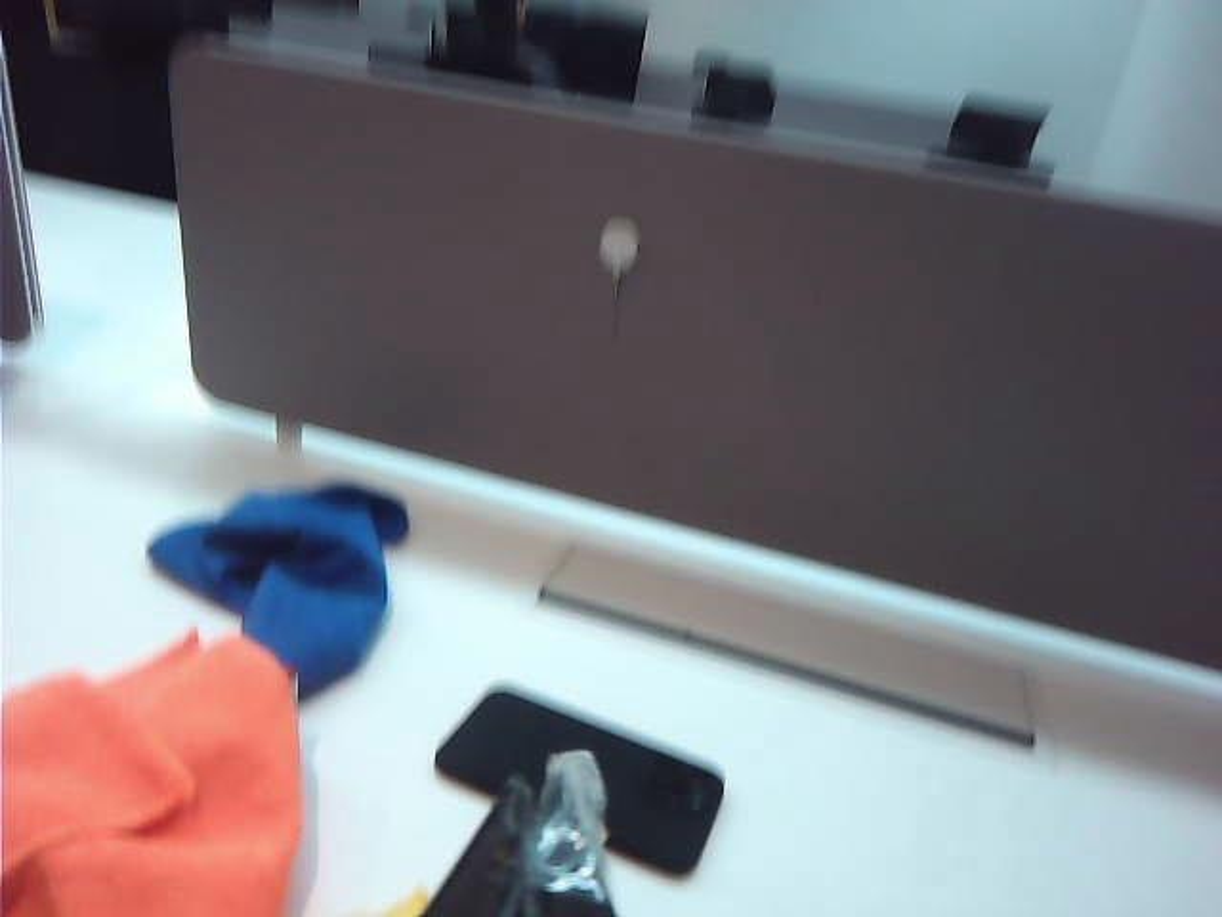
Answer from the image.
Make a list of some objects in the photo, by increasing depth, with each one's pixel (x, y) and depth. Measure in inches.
- orange cloth: [168, 786], 16.1 in
- black smartphone: [661, 812], 19.5 in
- blue cloth: [304, 572], 24.4 in
- gray desk divider: [1005, 398], 25.3 in
- white hook: [619, 245], 26.8 in

